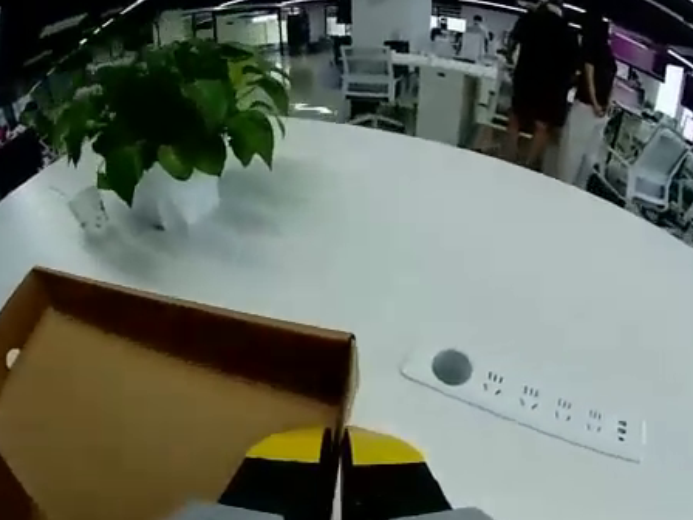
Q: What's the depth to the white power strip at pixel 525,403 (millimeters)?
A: That's 254 millimeters.
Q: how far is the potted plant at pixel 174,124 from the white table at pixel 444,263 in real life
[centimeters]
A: Around 38.3 centimeters, point to point.
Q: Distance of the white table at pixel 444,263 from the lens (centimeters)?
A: Depth: 40.5 centimeters.
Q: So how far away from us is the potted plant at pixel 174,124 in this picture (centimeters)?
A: Its depth is about 33.8 centimeters.
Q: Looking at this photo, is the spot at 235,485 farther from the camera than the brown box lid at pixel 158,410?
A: Nope.
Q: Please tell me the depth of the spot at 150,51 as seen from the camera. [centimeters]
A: Close to 29.2 centimeters.
